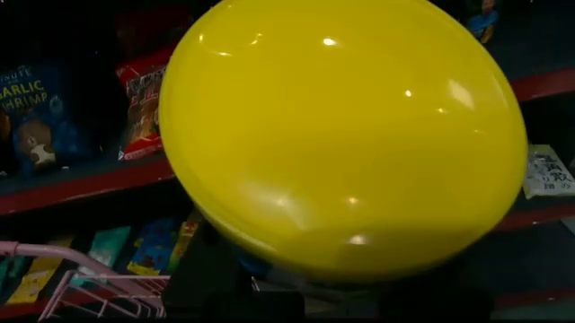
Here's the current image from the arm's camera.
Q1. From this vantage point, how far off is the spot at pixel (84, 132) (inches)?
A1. About 26.2in.

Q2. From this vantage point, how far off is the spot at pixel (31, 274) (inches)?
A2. About 37.9in.

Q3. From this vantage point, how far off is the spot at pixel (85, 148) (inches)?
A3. About 25.7in.

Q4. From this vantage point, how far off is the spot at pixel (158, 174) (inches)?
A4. About 23.4in.

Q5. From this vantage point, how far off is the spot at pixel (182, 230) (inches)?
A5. About 37.7in.

